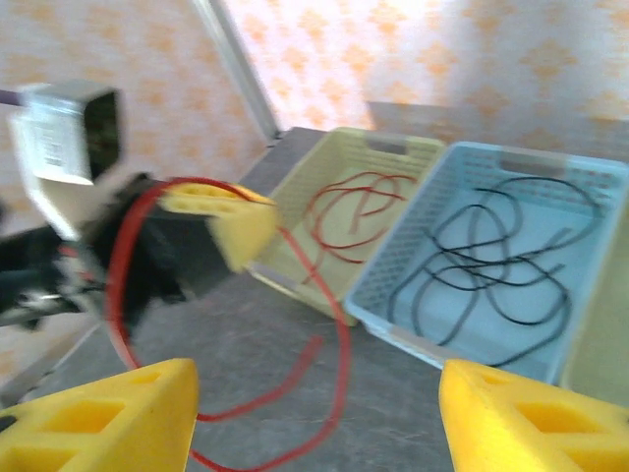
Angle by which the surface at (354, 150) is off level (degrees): 86
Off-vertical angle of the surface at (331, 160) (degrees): 4
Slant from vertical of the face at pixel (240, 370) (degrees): 90
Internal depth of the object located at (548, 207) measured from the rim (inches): 3.2
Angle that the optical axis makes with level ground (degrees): 45
